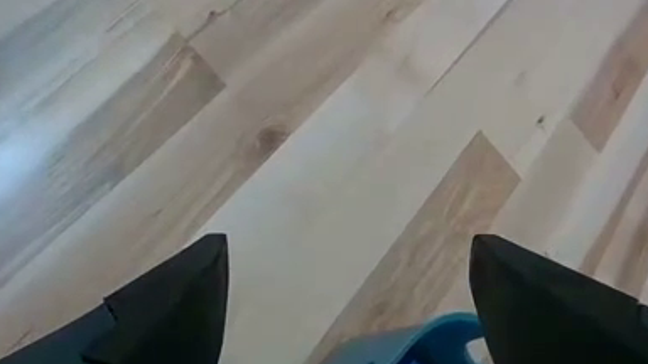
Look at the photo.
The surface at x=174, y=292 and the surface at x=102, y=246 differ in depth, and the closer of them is the surface at x=174, y=292.
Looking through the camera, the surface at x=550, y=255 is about 14.9 inches away.
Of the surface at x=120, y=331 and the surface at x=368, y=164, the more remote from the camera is the surface at x=368, y=164.
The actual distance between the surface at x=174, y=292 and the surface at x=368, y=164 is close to 10.1 inches.
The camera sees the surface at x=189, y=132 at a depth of 11.0 inches.
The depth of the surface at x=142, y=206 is 10.3 inches.
